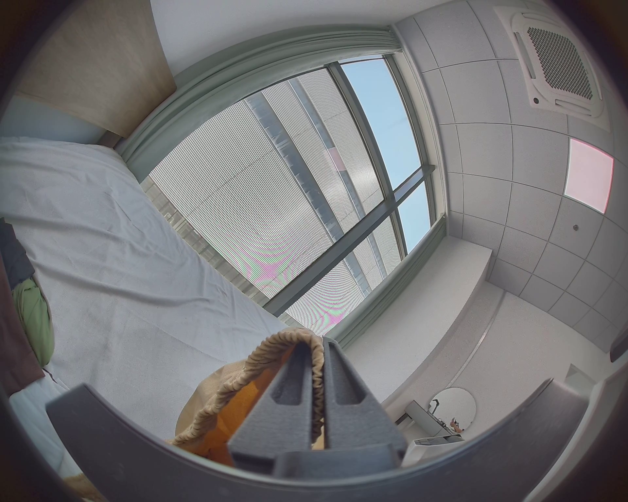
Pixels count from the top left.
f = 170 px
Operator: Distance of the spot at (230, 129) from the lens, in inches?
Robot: 34 in
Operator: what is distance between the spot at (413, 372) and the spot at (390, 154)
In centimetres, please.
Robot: 234 cm
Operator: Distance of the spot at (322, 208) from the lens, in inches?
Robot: 55 in
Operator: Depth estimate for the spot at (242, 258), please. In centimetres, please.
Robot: 120 cm
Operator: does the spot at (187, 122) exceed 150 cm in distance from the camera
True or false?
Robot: false
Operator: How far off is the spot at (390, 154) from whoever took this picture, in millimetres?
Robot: 1591 mm
